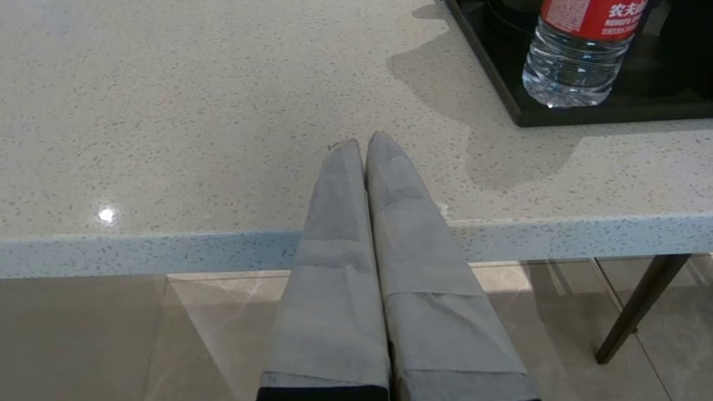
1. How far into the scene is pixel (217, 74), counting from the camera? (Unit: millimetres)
Depth: 421 millimetres.
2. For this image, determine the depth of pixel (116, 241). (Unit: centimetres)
Looks like 29.9 centimetres.
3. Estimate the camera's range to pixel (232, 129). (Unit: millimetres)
It's roughly 373 millimetres from the lens.
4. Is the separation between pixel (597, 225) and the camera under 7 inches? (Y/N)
N
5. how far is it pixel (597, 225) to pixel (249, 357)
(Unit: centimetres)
Just about 102.3 centimetres.
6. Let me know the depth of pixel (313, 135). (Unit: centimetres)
Its depth is about 37.4 centimetres.
